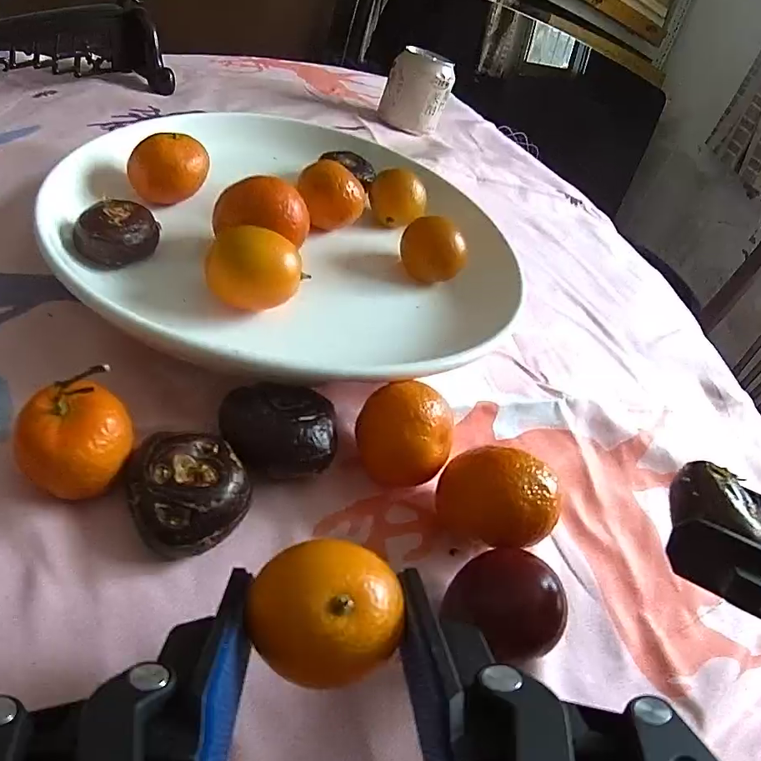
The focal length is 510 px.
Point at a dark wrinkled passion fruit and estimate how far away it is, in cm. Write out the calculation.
Position in the image: (190, 491)
Edges: (127, 495), (251, 495)
Apparent span = 251 - 127 = 124 px
True span ~ 3.9 cm
Distance from the camera = focal length * true span / apparent span = 510 * 3.9 / 124 = 16.0 cm
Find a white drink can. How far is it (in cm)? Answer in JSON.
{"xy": [422, 77], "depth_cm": 40.1}
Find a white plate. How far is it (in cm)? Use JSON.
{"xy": [357, 322], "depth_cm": 23.4}
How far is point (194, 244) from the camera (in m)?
0.241
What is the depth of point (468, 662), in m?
0.085
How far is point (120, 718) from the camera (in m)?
0.068
